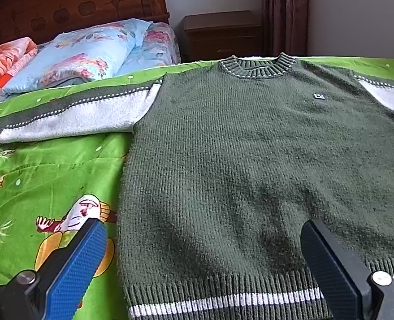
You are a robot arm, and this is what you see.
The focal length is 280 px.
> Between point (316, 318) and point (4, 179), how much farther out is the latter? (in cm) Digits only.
18.6
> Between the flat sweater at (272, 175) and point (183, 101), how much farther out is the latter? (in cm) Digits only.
14.9
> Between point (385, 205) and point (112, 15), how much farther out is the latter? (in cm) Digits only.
134.7
